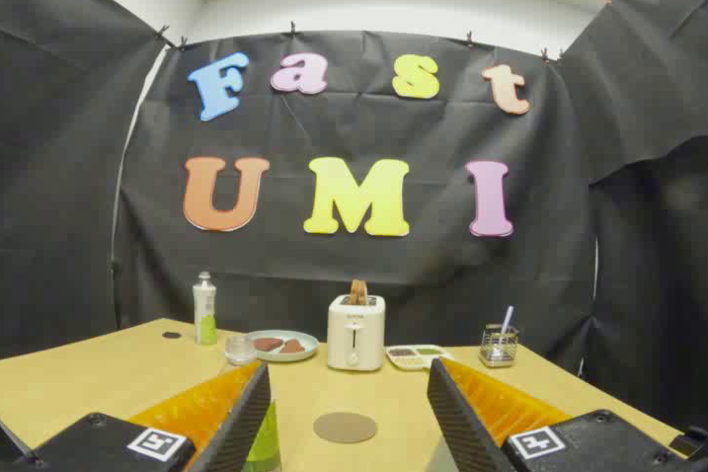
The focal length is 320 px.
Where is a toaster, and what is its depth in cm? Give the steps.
Location: (355, 332)
Endpoints: (328, 333), (383, 333)
Span in pixels = 383 - 328 = 55 px
Actual span: about 11.7 cm
Depth = focal length * actual span / span in pixels = 320 * 11.7 / 55 = 68.1 cm
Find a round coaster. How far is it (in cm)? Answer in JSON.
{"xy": [346, 427], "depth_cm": 38.4}
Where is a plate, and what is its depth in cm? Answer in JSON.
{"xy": [283, 346], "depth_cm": 77.8}
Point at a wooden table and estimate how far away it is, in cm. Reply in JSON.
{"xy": [107, 382], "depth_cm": 38.1}
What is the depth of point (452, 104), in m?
1.027
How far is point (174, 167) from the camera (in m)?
0.994
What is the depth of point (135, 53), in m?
0.813
